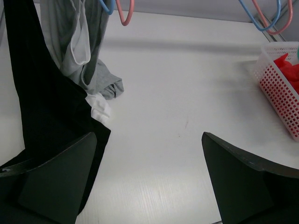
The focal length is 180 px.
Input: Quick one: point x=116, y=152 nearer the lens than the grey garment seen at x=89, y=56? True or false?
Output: false
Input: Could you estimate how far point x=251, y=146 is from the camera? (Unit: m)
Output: 0.50
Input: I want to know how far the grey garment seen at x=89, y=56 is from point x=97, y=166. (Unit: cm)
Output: 22
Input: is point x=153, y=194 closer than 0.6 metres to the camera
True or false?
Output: true
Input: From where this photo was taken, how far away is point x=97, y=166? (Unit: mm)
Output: 381
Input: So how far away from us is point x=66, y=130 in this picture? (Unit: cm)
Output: 36
